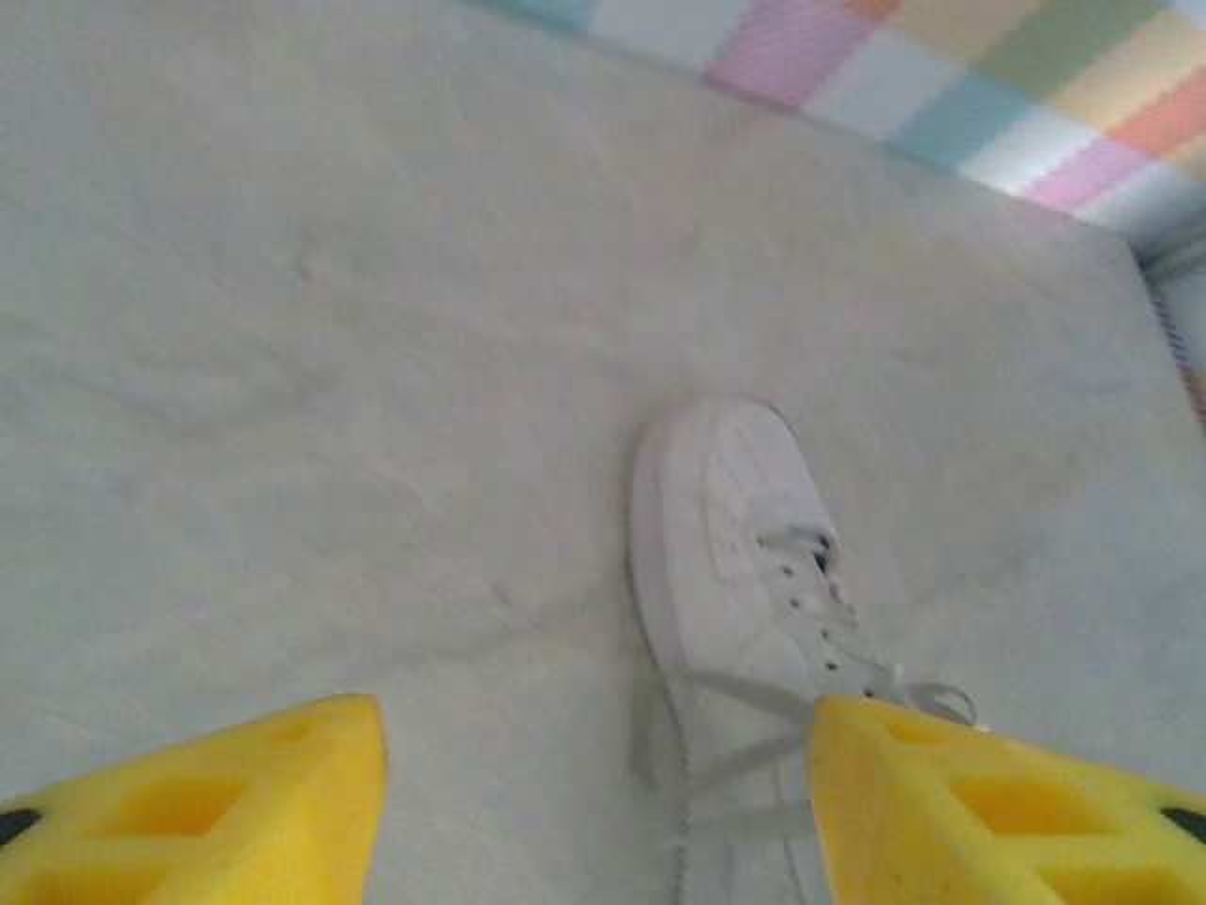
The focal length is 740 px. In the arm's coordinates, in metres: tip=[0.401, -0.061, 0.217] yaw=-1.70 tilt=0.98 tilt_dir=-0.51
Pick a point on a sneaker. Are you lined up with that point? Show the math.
Sneaker: pixel (750, 626)
Where the gripper would land if lowered straight down: (317, 774)
Error right in the image: about 0.142 m
Error up in the image: about 0.052 m
Image right, in the arm's axes = (cos(yaw), sin(yaw)) = (cos(-1.70), sin(-1.70)) = (-0.129, -0.992)
Image up, in the arm's axes = (-sin(yaw), cos(yaw)) = (0.992, -0.129)
Move = error right * image right + error up * image up = 0.142 * (-0.129, -0.992) + 0.052 * (0.992, -0.129) = (0.033, -0.148) m
Goal = tip + move = (0.401, -0.061) + (0.033, -0.148) = (0.434, -0.209) m
Distance to move = sqrt(0.033^2 + (-0.148)^2) = 0.152 m
Lined up (within 0.02 m)? 0.152 >= 0.02, so no
